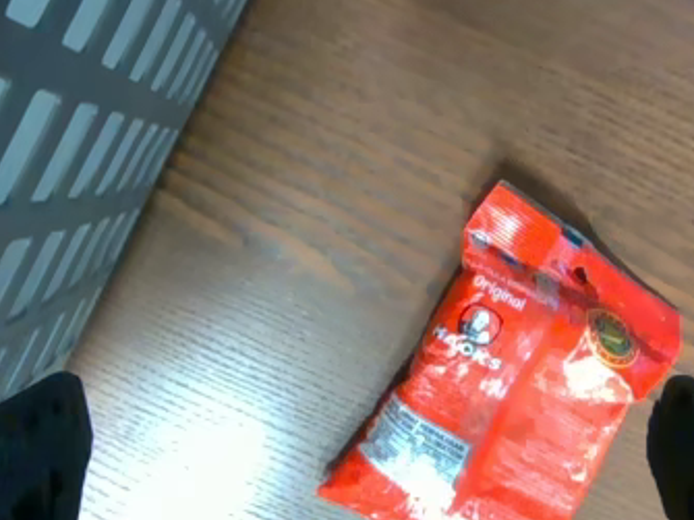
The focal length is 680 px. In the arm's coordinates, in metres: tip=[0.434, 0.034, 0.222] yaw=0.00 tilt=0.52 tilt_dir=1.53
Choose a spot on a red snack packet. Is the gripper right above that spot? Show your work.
Red snack packet: pixel (547, 349)
Spot straight below the gripper: (351, 277)
Offset right in the image ≈ 0.085 m
Offset up in the image ≈ -0.027 m
Image right, in the arm's axes = (cos(yaw), sin(yaw)) = (cos(0.00), sin(0.00)) = (1.000, 0.000)
Image up, in the arm's axes = (-sin(yaw), cos(yaw)) = (0.000, 1.000)
Move = offset right · image right + offset up · image up = 0.085 · (1.000, 0.000) + (-0.027) · (0.000, 1.000) = (0.085, -0.027) m
New position = tip + move = (0.434, 0.034) + (0.085, -0.027) = (0.519, 0.007) m
Length of the move = √(0.085² + (-0.027)²) = 0.089 m
Lined up (within 0.02 m)? 0.089 ≥ 0.02, so no
